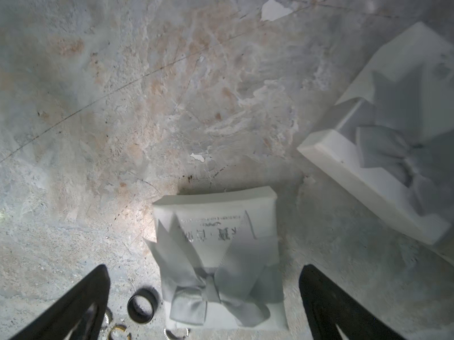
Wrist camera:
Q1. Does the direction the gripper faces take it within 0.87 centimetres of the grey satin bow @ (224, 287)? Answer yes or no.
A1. No.

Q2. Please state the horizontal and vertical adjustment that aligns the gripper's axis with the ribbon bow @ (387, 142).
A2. Right by 0.093 metres, up by 0.056 metres.

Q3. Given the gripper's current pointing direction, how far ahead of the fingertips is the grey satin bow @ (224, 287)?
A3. Approximately 0.006 metres.

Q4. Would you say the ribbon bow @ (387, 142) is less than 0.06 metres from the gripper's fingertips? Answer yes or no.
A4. No.

